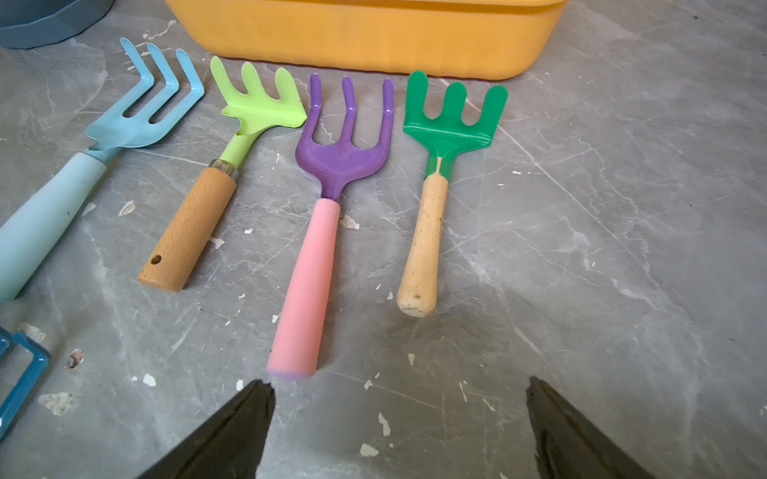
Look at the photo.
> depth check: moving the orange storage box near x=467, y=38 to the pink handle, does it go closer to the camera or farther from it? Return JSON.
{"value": "closer"}
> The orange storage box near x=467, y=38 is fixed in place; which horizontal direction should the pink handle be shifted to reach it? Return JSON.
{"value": "right"}
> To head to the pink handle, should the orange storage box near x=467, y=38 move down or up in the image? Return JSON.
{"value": "down"}
